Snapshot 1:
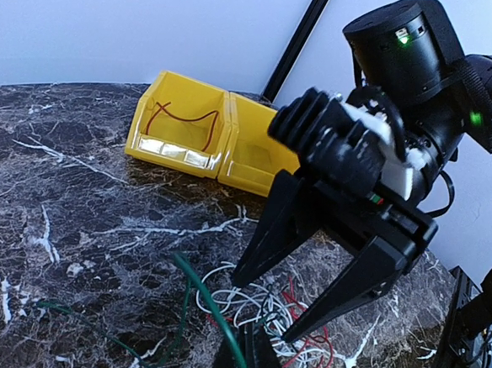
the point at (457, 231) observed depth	554 mm
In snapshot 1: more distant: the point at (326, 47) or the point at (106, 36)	the point at (326, 47)
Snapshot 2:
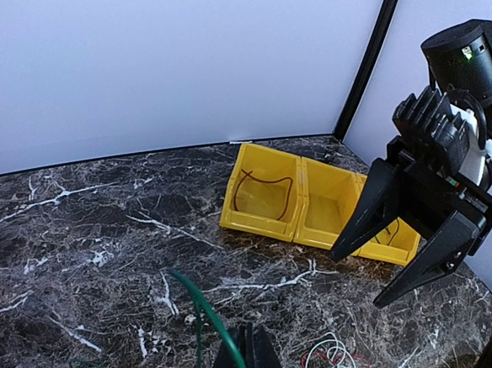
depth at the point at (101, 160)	540 mm
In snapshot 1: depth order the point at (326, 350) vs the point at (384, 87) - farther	the point at (326, 350)
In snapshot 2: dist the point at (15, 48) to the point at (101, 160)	286 mm
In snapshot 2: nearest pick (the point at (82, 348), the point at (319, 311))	the point at (82, 348)
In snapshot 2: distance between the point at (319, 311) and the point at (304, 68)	575 mm
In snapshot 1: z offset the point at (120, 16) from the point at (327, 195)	275 mm
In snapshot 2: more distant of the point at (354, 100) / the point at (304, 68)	the point at (354, 100)
